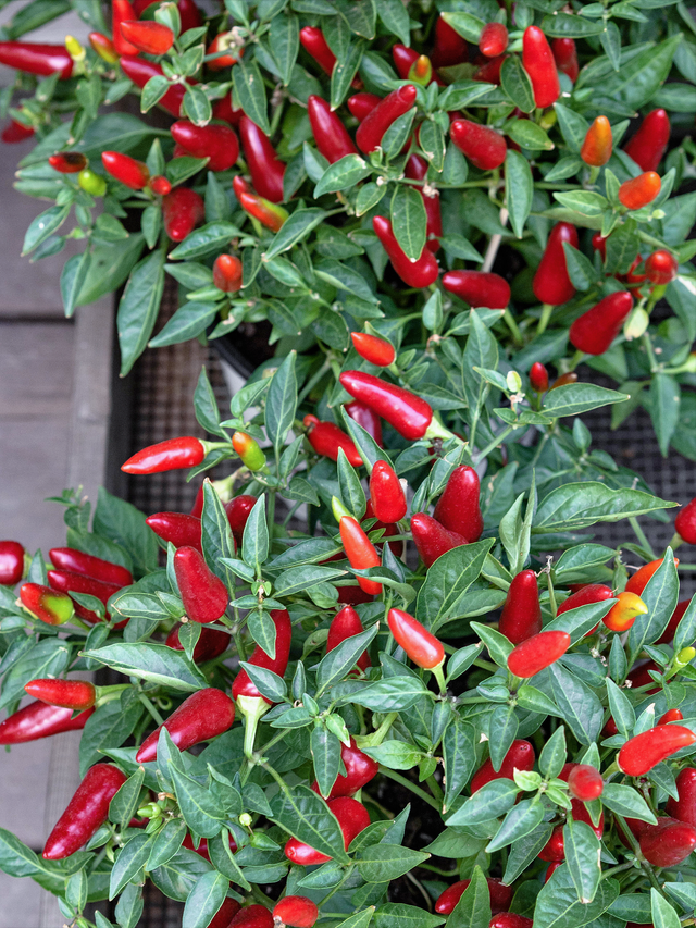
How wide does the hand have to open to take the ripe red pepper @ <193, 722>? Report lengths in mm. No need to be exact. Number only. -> 14
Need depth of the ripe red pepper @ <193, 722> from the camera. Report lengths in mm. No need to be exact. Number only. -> 399
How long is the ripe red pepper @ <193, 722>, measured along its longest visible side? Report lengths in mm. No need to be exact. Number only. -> 37
